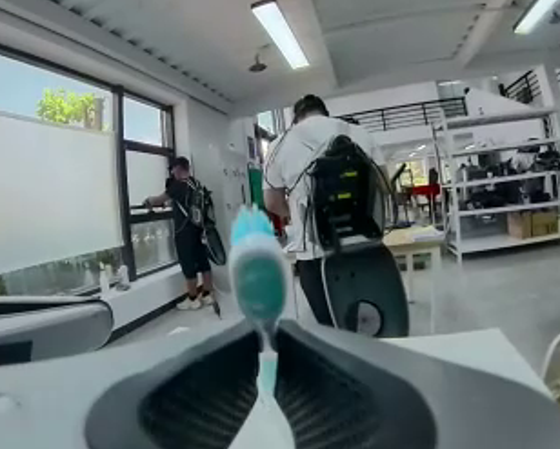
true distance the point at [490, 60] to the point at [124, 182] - 514 cm
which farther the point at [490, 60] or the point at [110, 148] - the point at [490, 60]
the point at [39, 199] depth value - 182 cm
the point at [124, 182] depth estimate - 266 cm
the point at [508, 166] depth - 331 cm
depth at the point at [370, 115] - 487 cm
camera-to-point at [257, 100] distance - 411 cm
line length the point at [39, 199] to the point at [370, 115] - 518 cm
